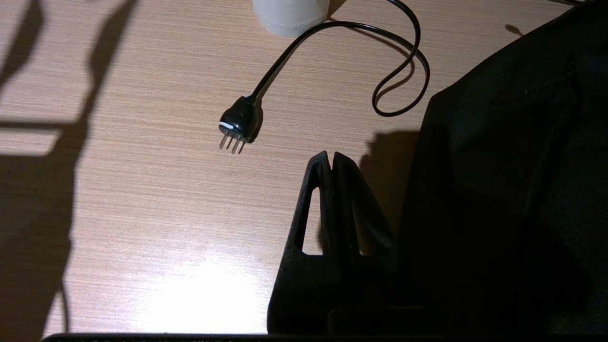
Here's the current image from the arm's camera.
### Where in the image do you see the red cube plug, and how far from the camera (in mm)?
I can't find the red cube plug in this picture.

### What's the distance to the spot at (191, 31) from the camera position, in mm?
311 millimetres

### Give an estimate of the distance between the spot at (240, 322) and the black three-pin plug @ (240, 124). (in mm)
166 millimetres

